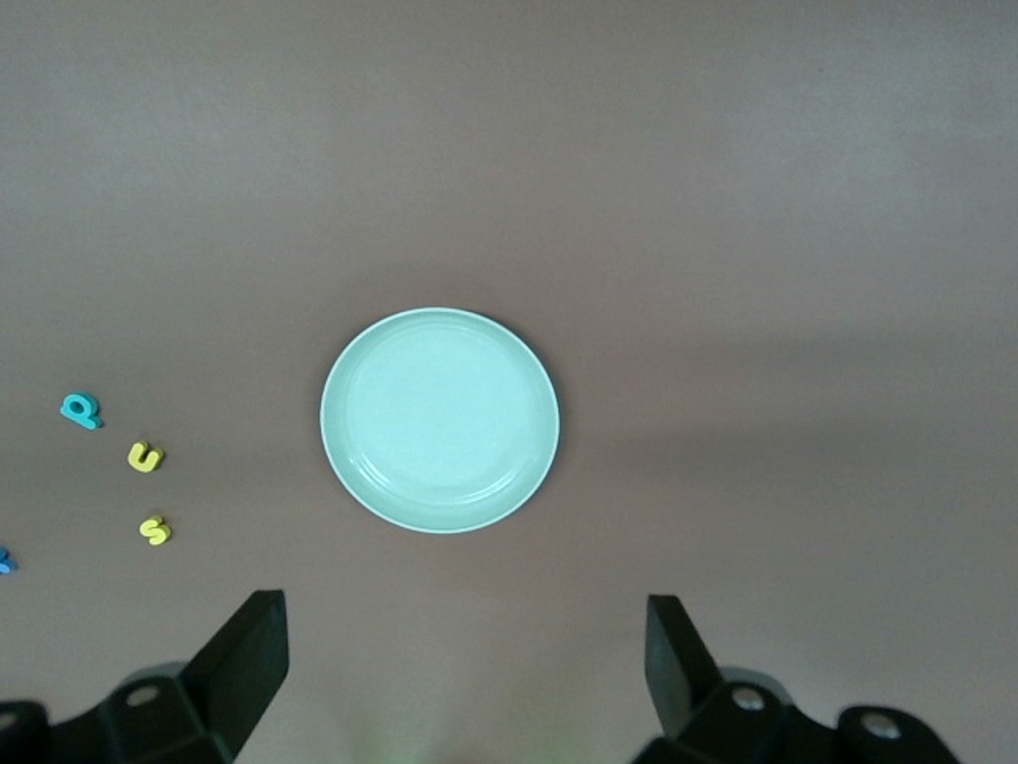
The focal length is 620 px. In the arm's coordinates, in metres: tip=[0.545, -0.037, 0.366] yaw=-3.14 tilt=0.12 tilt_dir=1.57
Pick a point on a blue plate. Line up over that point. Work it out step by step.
Blue plate: at (439, 406)
Spot straight below the gripper: (495, 352)
Error right in the picture: about -0.049 m
Error up in the picture: about -0.047 m
Picture right, in the arm's axes = (cos(yaw), sin(yaw)) = (cos(-3.14), sin(-3.14)) = (-1.000, -0.002)
Picture up, in the arm's axes = (-sin(yaw), cos(yaw)) = (0.002, -1.000)
Move = error right * picture right + error up * picture up = -0.049 * (-1.000, -0.002) + (-0.047) * (0.002, -1.000) = (0.049, 0.047) m
Target = tip + move = (0.545, -0.037) + (0.049, 0.047) = (0.594, 0.010) m
Length of the move = sqrt(0.049^2 + 0.047^2) = 0.068 m
Already lined up (within 0.02 m)? 0.068 >= 0.02, so no
